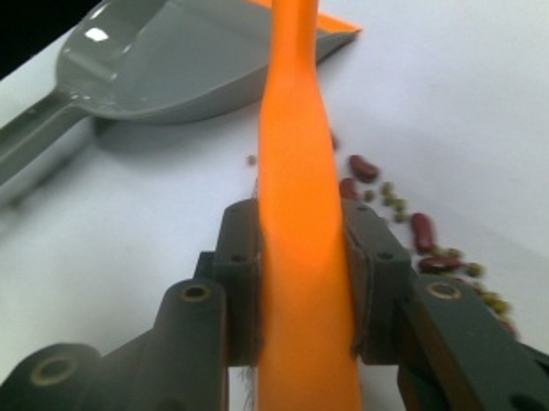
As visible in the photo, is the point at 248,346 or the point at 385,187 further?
the point at 385,187

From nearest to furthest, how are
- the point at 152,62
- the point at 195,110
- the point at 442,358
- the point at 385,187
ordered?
1. the point at 442,358
2. the point at 385,187
3. the point at 195,110
4. the point at 152,62

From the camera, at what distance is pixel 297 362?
0.250ft

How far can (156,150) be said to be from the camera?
223mm

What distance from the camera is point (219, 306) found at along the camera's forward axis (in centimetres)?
6.6

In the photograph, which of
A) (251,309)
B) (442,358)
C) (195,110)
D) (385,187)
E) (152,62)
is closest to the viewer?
(442,358)

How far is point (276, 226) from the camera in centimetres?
8.6

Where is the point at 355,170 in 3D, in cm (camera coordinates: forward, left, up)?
(17.5, -3.7, 1.6)

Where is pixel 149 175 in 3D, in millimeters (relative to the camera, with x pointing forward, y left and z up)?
(214, 71, 17)

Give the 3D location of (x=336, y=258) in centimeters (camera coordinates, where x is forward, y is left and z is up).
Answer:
(8.5, -1.3, -1.2)

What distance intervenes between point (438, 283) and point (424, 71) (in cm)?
15.3

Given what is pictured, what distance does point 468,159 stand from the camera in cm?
16.2

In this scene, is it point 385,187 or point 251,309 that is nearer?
point 251,309

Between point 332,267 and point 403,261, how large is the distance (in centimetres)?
1.6

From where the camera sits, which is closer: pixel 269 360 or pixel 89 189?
pixel 269 360

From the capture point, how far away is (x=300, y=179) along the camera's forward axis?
0.09 meters

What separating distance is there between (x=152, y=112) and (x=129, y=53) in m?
0.12

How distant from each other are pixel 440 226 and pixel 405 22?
129 millimetres

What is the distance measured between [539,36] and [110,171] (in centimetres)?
23.4

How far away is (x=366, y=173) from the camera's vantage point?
17.2cm

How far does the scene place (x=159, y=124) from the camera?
22.9 centimetres

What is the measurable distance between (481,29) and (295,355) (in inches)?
7.76

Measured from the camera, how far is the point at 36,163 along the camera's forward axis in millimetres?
252
